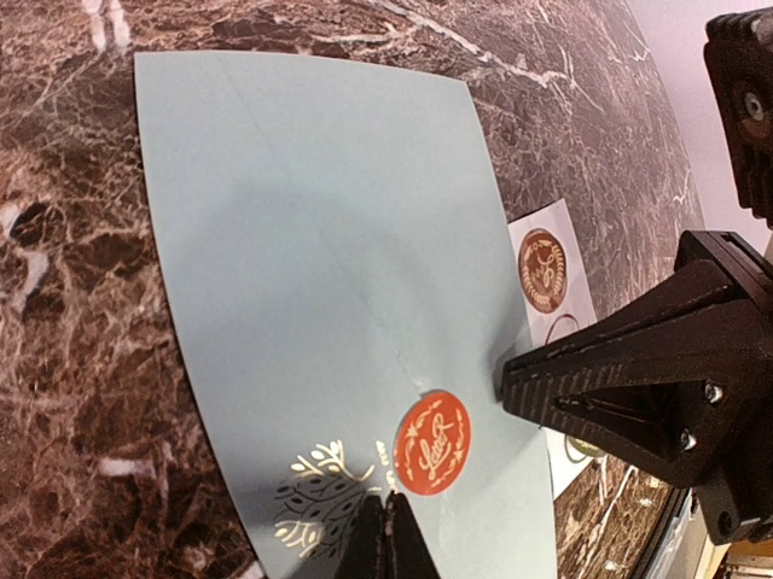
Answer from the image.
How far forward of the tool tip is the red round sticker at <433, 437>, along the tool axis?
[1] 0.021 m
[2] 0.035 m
[1] 0.021 m
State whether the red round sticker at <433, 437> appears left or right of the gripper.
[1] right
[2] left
[1] right
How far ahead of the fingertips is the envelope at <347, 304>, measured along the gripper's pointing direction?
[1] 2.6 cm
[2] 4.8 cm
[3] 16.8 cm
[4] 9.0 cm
[1] 2.6 cm
